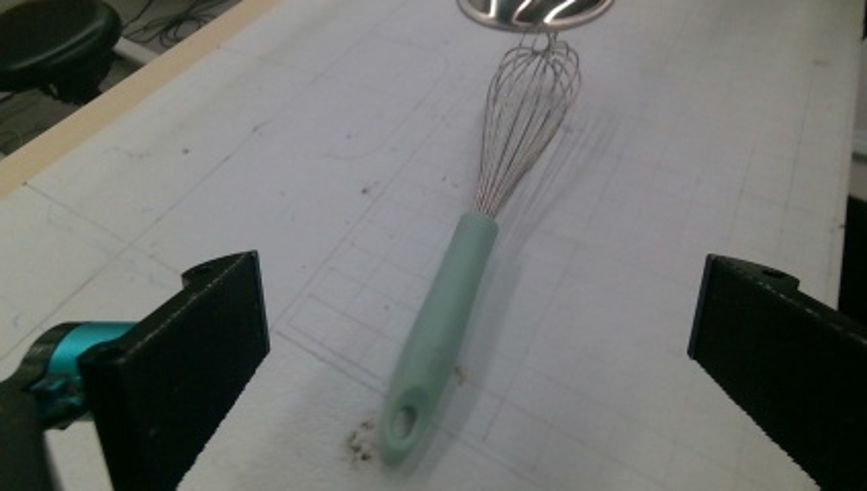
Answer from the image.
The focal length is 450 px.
> What's the camera depth reading for the pale green handle?
A. 94 mm
B. 198 mm
B
> the pale green handle how wide
Use mm. A rough figure will do.
24 mm
> The pale green handle, length end to end?
A. 220 mm
B. 130 mm
C. 76 mm
D. 375 mm
B
